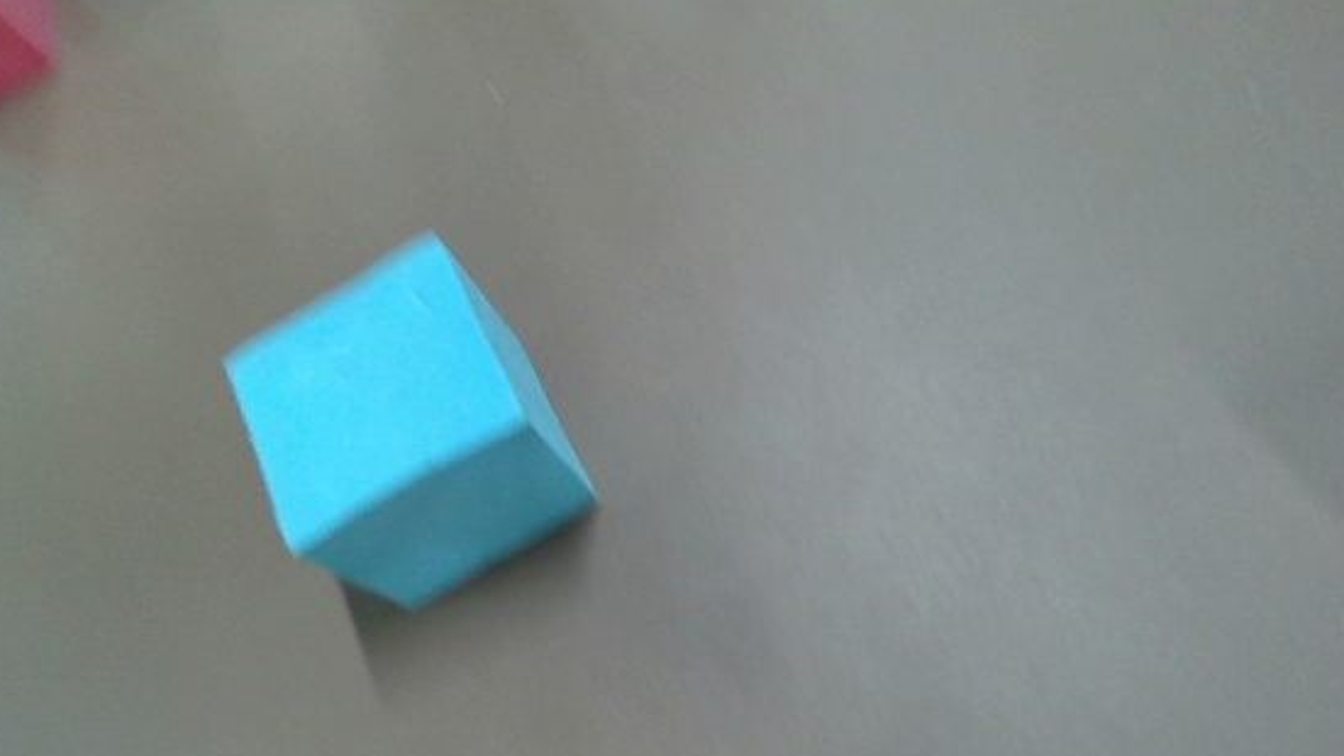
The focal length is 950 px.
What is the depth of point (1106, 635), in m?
0.225
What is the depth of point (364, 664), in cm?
26.8
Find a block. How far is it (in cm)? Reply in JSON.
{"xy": [408, 423], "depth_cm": 22.3}
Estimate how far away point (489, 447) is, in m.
0.220
